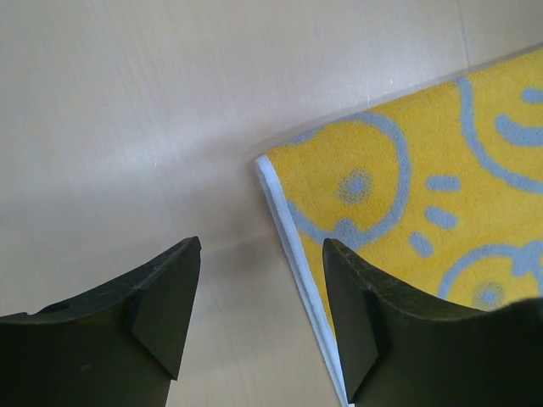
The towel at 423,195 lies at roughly 19.6 cm from the camera.
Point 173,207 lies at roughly 19.0 cm from the camera.
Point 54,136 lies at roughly 17.8 cm from the camera.
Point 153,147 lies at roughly 18.3 cm from the camera.
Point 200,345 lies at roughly 20.5 cm from the camera.
